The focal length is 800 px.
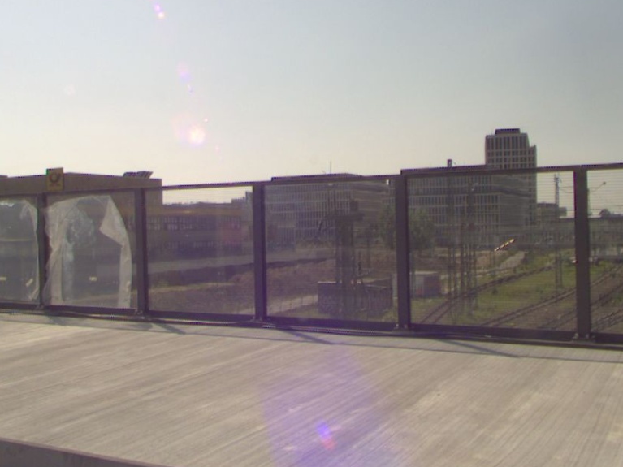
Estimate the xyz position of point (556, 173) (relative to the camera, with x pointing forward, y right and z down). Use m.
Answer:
(8.89, 2.64, -0.62)

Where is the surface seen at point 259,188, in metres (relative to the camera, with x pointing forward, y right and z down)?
(10.45, -0.70, -0.58)

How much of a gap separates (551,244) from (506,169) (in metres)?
0.93

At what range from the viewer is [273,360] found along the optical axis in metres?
7.99

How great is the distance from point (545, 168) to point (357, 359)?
2950 mm

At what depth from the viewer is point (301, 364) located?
771 cm

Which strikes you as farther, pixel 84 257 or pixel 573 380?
pixel 84 257

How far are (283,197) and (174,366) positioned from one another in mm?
3312

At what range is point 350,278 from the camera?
79.9 feet

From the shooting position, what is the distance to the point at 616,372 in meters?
7.22

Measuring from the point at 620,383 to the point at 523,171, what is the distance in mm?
2921

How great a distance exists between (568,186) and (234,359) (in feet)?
12.9

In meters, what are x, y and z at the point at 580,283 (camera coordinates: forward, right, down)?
(8.66, 2.81, 0.51)

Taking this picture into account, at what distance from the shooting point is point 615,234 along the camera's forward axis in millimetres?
8584

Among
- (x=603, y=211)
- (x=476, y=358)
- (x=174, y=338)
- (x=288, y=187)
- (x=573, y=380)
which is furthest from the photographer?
(x=288, y=187)

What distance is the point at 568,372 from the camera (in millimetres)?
7181

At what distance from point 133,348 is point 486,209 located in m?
4.22

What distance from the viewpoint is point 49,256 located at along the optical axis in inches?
488

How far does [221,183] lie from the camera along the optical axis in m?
10.8

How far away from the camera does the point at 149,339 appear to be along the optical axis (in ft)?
30.8

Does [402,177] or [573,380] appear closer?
[573,380]

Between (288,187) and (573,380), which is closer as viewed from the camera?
(573,380)

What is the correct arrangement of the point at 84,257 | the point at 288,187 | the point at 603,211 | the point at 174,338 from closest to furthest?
the point at 603,211, the point at 174,338, the point at 288,187, the point at 84,257
